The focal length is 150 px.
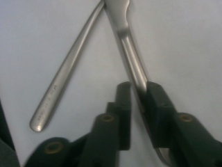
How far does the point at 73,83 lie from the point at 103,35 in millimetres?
49

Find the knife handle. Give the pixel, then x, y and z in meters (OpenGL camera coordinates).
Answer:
(130, 52), at (0.017, 0.026, -0.127)

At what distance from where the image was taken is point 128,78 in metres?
0.122

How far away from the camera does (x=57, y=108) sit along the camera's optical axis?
4.91 inches

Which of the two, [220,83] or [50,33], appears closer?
[220,83]

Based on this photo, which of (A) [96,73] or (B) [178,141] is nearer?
(B) [178,141]

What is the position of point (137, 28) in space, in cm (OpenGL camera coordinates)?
(2.4, 4.8, -13.2)

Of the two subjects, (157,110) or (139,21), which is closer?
(157,110)

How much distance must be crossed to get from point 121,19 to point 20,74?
9.9 centimetres

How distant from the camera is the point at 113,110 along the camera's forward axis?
0.075 m

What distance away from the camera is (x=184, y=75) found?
12.1cm

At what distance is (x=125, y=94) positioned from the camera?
0.085 m

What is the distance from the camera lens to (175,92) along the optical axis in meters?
0.119

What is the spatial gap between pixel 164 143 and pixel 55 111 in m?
0.088

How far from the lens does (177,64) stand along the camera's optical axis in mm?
123

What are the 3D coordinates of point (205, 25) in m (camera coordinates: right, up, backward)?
(0.085, 0.052, -0.127)

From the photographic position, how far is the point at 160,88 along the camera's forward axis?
8.7cm

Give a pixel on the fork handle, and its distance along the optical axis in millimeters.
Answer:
(63,77), 127 millimeters

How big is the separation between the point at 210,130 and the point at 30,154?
141 millimetres
